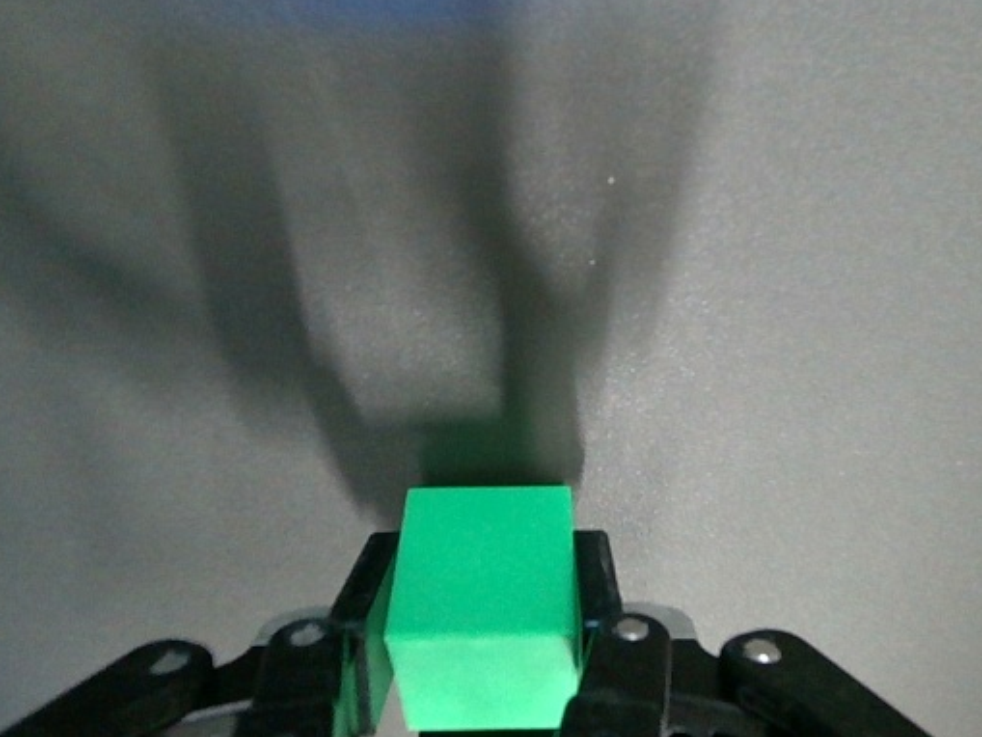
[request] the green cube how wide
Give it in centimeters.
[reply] 3.3 cm
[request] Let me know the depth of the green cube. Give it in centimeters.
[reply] 12.5 cm
